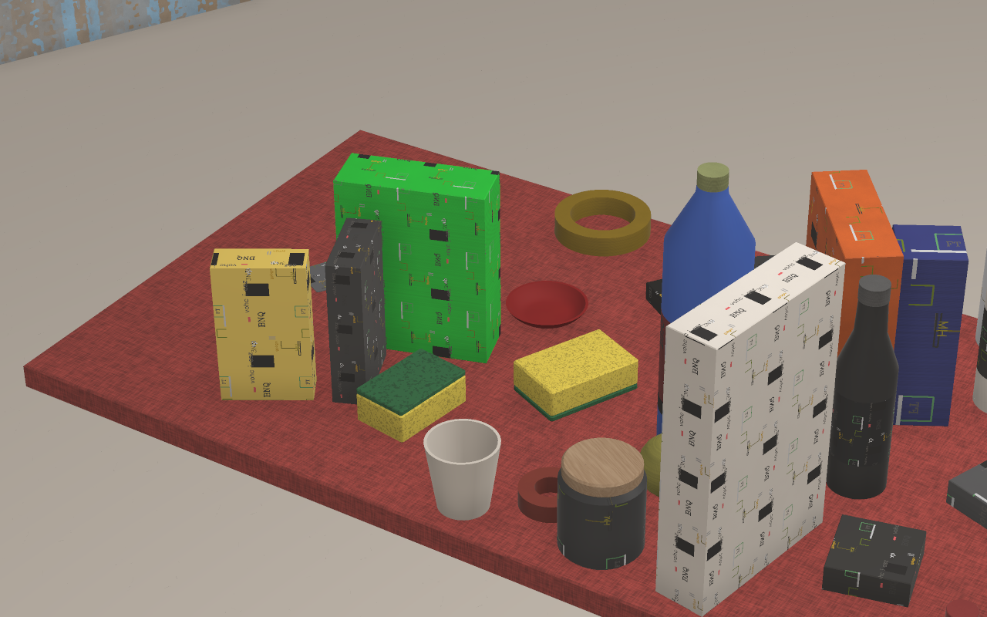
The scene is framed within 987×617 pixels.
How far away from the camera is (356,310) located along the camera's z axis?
230.4 cm

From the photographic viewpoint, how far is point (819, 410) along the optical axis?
2105 mm

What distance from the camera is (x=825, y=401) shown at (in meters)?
2.107

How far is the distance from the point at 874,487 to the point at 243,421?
2.110ft

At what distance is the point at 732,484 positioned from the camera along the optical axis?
2.030 meters

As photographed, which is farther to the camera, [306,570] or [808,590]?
[306,570]

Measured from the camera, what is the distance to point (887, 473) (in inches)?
87.94

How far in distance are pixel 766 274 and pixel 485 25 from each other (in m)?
3.159

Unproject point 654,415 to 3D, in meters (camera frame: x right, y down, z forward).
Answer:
(0.166, 0.110, 2.349)

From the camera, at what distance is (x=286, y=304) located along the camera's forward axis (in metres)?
2.311

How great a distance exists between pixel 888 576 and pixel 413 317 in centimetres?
60.8

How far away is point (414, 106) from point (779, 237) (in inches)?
35.16

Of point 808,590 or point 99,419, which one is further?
point 99,419

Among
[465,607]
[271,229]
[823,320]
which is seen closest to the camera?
[823,320]

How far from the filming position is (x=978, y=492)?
218.8cm

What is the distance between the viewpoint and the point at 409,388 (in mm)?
2323

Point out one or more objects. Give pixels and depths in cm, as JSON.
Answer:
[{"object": "bottle", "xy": [864, 398], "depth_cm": 216.2}, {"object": "bowl", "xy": [547, 304], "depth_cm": 252.1}]

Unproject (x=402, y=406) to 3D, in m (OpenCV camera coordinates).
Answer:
(-0.092, 0.099, 2.296)
